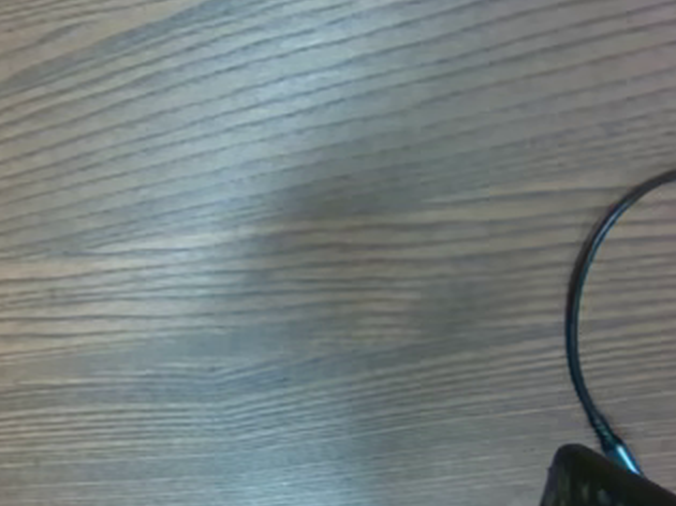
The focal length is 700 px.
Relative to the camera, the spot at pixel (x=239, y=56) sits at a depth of 34.9 cm.
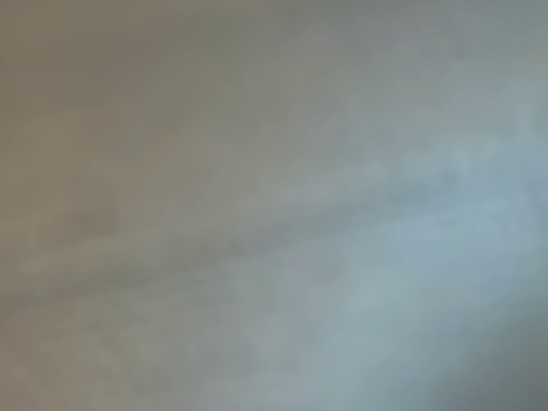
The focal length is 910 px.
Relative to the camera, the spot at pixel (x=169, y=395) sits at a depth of 42.3 cm.
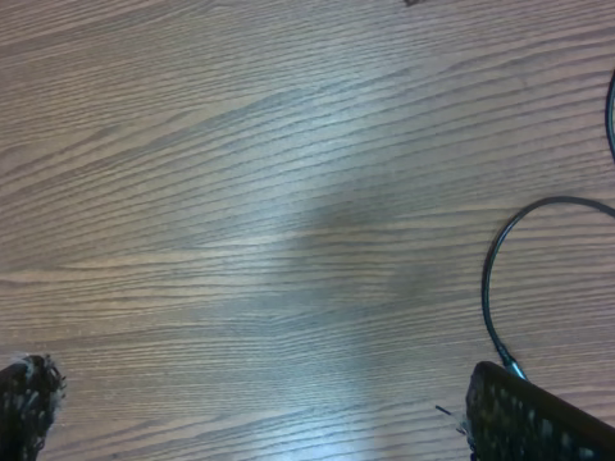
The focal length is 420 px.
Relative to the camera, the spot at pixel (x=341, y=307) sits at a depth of 37.1 cm.
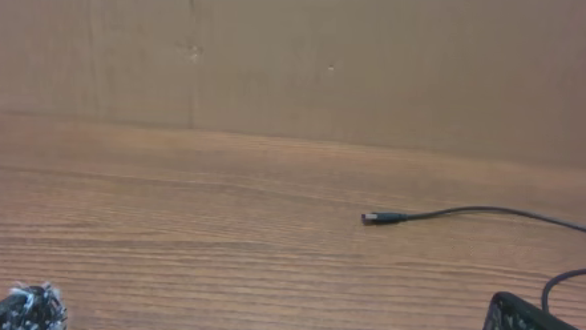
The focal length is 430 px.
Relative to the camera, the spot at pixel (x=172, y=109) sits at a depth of 62.9 cm.
